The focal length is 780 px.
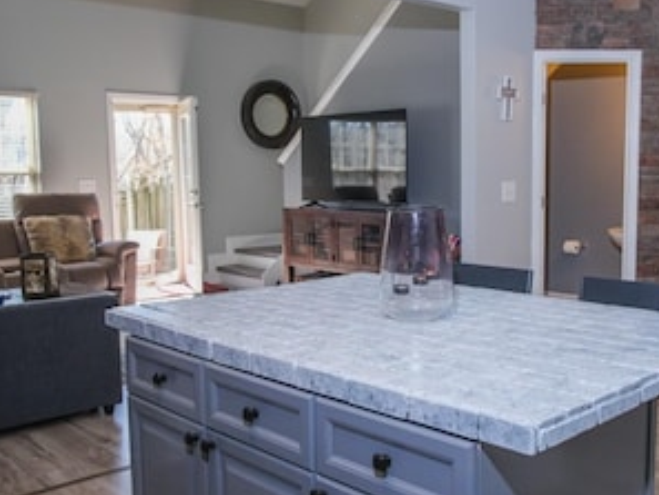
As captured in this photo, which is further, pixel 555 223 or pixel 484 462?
pixel 555 223

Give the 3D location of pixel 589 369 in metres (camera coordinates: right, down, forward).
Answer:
(0.52, 0.24, 1.51)

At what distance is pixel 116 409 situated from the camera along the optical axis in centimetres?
434

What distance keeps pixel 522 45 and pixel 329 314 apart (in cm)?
345

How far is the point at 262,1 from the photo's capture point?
8573 mm

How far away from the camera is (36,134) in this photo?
7.44m

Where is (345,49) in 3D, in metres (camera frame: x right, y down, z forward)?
(0.18, -2.05, 8.15)

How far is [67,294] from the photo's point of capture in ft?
15.1

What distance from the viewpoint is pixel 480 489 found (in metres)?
1.29

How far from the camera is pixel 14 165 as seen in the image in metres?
7.43

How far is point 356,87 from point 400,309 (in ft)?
17.8

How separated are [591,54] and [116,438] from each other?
376 centimetres

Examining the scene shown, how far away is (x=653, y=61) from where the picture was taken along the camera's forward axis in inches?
198

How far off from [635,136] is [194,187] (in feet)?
15.0

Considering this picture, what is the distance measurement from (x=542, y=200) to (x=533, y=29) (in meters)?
1.15

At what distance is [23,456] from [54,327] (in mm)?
624

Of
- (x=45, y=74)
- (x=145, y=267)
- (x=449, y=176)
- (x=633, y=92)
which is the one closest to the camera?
(x=633, y=92)

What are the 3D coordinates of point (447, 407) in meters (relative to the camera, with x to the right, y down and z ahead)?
(0.20, 0.27, 1.30)

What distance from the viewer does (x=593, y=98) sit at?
6.56 meters

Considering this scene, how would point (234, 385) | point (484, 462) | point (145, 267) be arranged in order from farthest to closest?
point (145, 267)
point (234, 385)
point (484, 462)

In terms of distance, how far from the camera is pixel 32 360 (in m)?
3.95

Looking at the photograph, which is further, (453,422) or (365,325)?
(365,325)

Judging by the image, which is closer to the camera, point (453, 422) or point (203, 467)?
point (453, 422)
